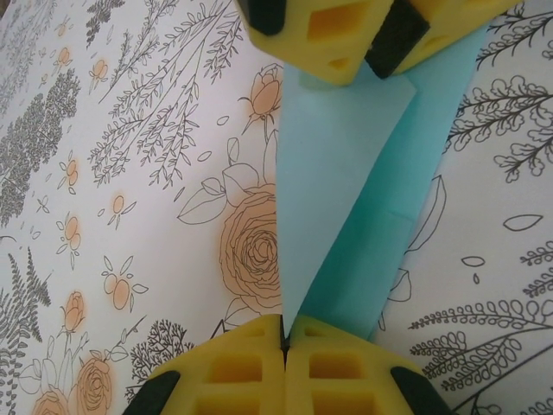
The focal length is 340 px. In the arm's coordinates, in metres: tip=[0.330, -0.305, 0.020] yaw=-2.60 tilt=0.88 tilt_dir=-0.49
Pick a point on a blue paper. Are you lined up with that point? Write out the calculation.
Blue paper: at (346, 297)
Spot straight below the gripper: (295, 329)
Error right in the image: about 0.017 m
Error up in the image: about 0.009 m
Image right, in the arm's axes = (cos(yaw), sin(yaw)) = (cos(-2.60), sin(-2.60)) = (-0.857, -0.516)
Image up, in the arm's axes = (-sin(yaw), cos(yaw)) = (0.516, -0.857)
Move = error right * image right + error up * image up = 0.017 * (-0.857, -0.516) + 0.009 * (0.516, -0.857) = (-0.010, -0.016) m
New position = tip + move = (0.330, -0.305) + (-0.010, -0.016) = (0.320, -0.321) m
Distance to move = sqrt((-0.010)^2 + (-0.016)^2) = 0.019 m
Lined up (within 0.02 m)? 0.019 < 0.02, so yes
